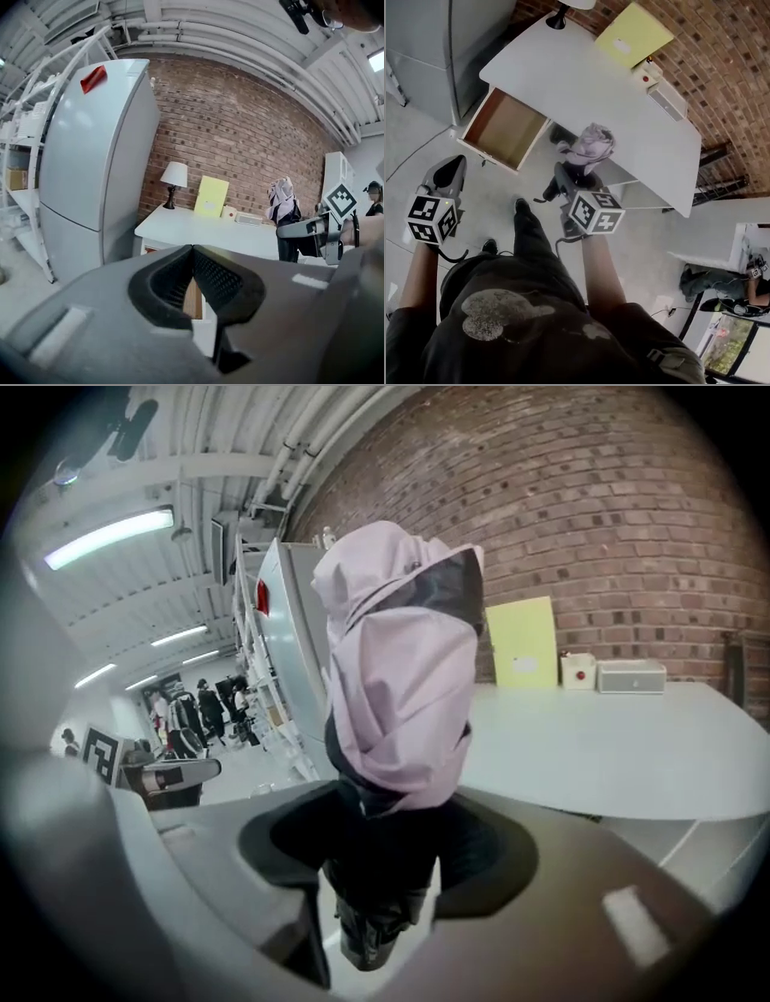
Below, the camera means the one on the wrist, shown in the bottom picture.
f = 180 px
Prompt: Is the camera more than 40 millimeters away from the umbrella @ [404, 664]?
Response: Yep

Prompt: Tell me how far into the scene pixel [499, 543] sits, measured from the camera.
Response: The z-distance from the camera to pixel [499, 543] is 520 millimeters.

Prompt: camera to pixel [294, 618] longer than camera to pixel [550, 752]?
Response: Yep

